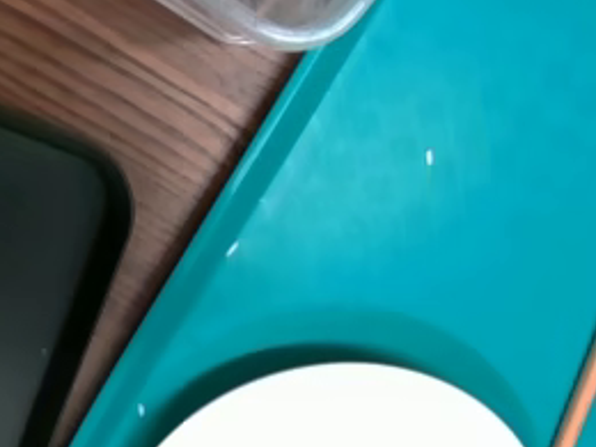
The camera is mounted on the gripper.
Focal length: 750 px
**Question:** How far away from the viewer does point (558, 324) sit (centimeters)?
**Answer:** Approximately 32.4 centimeters

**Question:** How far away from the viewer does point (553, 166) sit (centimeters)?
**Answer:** Approximately 31.3 centimeters

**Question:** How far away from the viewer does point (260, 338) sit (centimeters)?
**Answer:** Approximately 29.8 centimeters

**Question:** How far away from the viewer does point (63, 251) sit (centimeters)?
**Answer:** Approximately 27.6 centimeters

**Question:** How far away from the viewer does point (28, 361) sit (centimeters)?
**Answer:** Approximately 27.9 centimeters

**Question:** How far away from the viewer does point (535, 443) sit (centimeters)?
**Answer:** Approximately 33.1 centimeters

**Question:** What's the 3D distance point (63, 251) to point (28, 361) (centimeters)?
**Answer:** Approximately 4.7 centimeters

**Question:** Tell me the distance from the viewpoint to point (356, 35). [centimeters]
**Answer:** Approximately 28.7 centimeters

